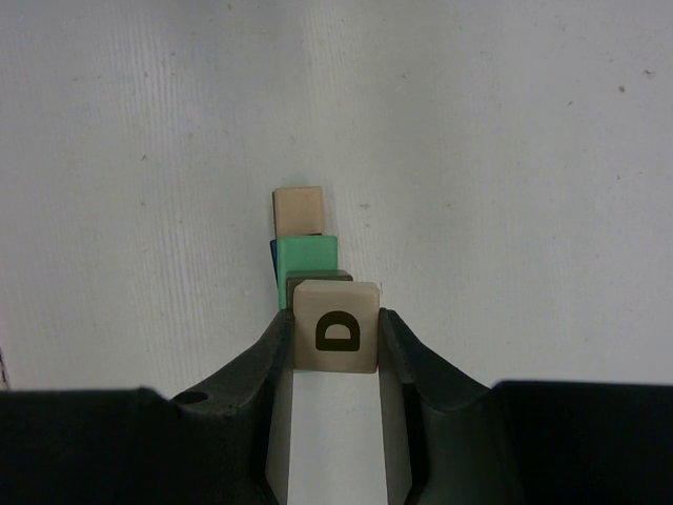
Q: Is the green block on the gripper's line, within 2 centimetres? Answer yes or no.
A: no
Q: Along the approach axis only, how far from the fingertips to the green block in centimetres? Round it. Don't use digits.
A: five centimetres
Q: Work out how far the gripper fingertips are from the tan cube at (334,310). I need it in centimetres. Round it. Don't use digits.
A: one centimetre
